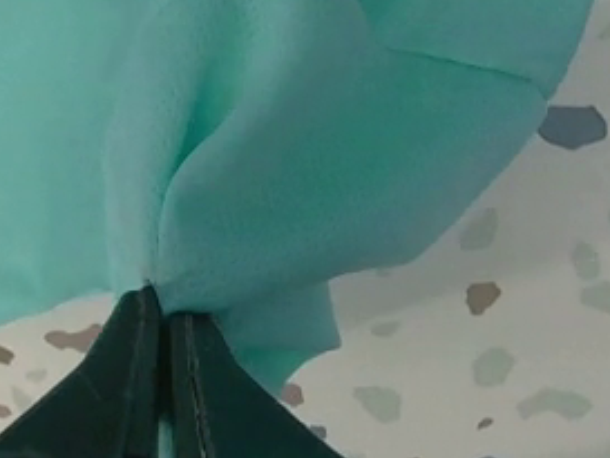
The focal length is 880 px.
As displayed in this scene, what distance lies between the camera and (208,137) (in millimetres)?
159

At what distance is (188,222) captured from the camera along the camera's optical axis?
14.7 centimetres

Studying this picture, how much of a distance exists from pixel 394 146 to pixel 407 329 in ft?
0.27

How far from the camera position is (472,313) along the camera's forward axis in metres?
0.25

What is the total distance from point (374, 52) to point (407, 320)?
0.298ft

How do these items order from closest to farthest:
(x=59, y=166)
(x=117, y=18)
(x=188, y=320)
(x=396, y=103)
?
(x=188, y=320) → (x=396, y=103) → (x=117, y=18) → (x=59, y=166)

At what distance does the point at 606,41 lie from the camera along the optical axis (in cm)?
21.4

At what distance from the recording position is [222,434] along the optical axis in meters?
0.09

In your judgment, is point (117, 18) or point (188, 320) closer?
point (188, 320)

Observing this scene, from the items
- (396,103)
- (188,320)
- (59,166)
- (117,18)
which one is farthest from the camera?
(59,166)

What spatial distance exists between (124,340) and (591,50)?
14.7cm

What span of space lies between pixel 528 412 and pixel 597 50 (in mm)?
107

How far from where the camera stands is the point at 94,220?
0.25m

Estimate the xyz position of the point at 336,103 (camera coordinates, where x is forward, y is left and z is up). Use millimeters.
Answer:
(182, -6, 26)

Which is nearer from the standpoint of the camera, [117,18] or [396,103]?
[396,103]

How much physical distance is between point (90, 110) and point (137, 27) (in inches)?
1.13

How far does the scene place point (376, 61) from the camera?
0.19 m

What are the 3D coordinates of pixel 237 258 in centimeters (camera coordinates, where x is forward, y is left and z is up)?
(15.1, 1.2, -0.5)

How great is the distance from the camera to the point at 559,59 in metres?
0.21

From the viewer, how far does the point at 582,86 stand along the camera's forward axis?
0.22 meters

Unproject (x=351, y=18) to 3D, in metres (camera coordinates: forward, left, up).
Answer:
(0.190, -0.010, 0.045)

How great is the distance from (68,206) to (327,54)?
103 millimetres
